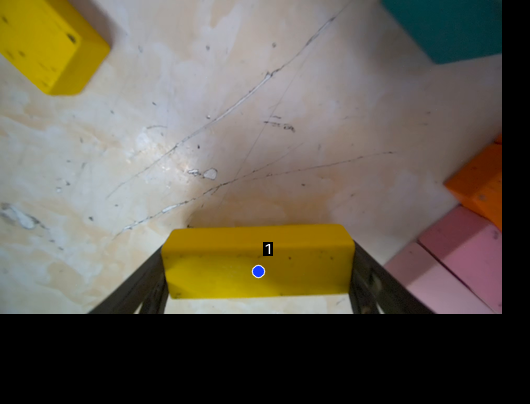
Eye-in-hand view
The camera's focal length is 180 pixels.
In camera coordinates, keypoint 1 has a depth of 0.083 meters.
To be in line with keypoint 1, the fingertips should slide 0.002 meters to the right.
